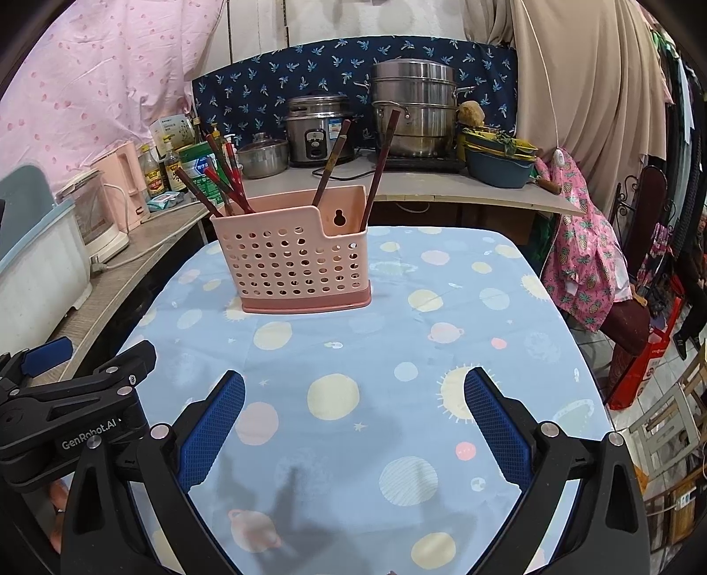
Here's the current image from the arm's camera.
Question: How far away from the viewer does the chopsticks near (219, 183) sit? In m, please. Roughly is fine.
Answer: 0.25

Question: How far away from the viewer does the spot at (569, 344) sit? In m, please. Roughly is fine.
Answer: 0.27

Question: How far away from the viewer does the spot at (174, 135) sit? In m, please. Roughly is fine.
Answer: 0.83

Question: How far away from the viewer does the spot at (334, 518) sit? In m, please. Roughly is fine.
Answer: 0.17

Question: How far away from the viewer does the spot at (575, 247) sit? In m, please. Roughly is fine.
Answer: 0.67

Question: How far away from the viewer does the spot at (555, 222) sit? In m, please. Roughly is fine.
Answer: 0.71

